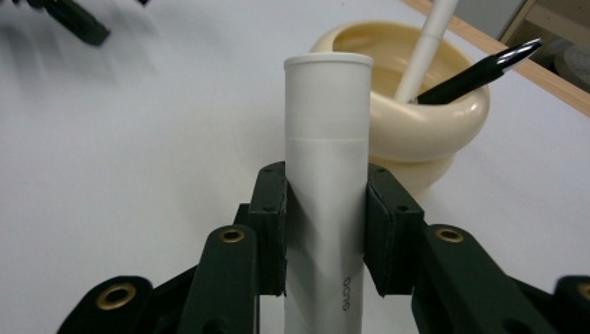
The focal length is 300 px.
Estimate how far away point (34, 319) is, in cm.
15.1
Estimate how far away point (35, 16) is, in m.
0.313
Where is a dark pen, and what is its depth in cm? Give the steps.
Location: (494, 66)
Edge pixels: (475, 64), (485, 84)
Size in pixels = sqrt((485 - 475)^2 + (84 - 64)^2) = 22 px
True size: about 1.1 cm
Distance = focal length * true size / size in pixels = 300 * 1.1 / 22 = 15.0 cm
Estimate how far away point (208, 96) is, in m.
0.269
